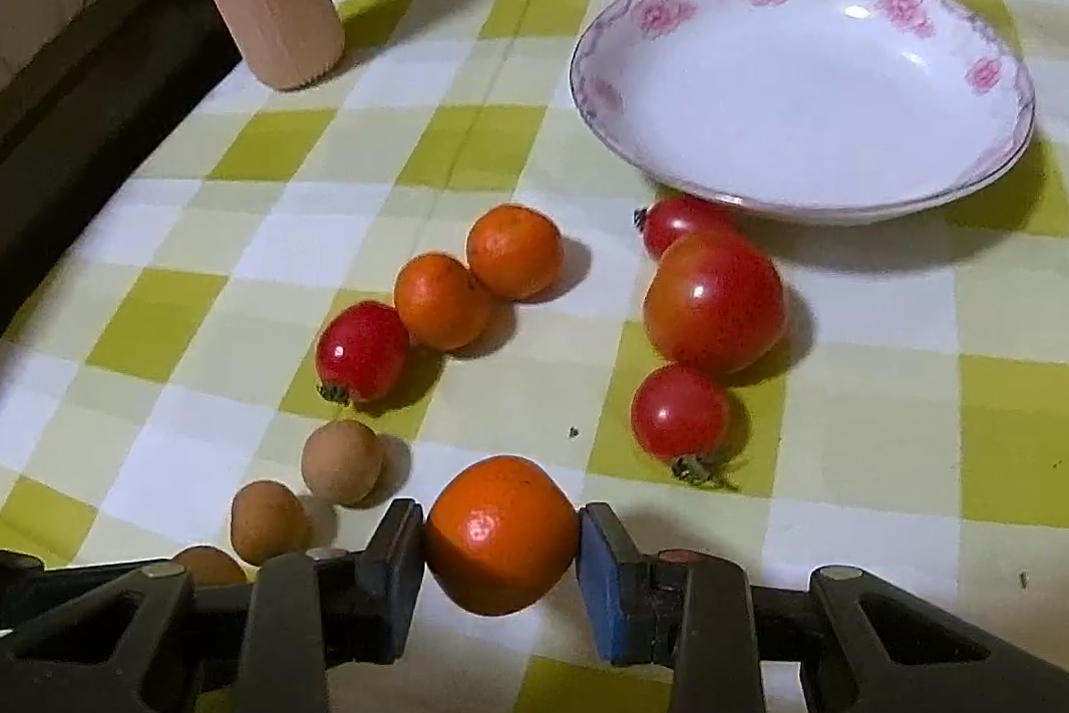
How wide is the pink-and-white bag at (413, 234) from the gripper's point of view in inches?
No pink-and-white bag visible
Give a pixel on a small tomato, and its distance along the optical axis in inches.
(681, 413), 7.9 inches
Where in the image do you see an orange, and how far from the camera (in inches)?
(500, 533), 5.2 inches
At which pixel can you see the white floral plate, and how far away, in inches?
(801, 102), 11.0 inches
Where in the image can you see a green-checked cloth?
(1022, 413)
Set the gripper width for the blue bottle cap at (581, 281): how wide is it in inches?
Not in view
